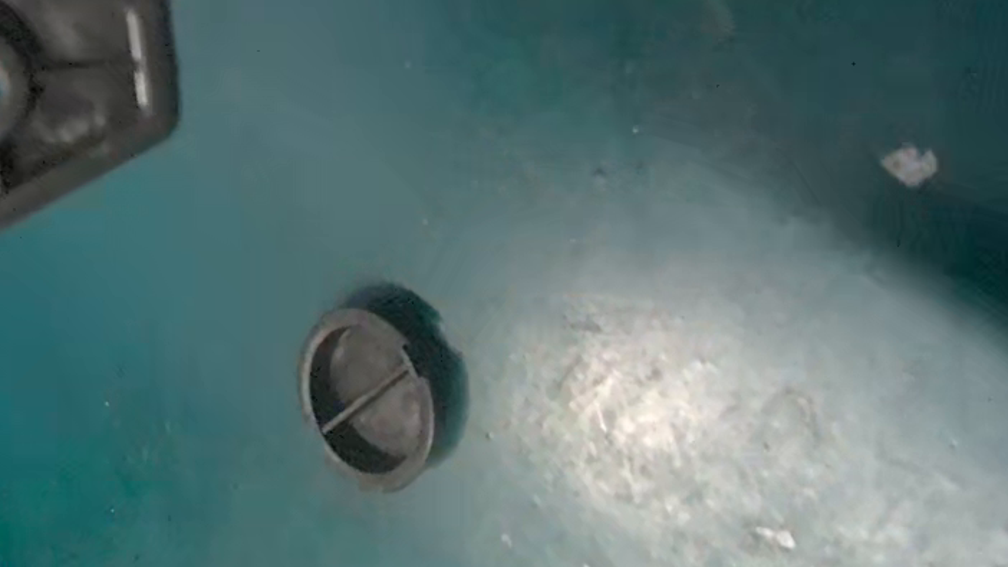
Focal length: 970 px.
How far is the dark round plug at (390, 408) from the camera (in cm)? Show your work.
Physical size ≈ 3.4 cm
Opposite edges: (336, 311), (424, 467)
Size in pixels = √((424 - 336)² + (467 - 311)²) = 179 px
Distance from the camera = focal length · physical size / size in pixels = 970 · 3.4 / 179 = 18.4 cm
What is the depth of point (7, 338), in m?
0.281
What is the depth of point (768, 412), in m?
0.154
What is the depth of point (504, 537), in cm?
18.6
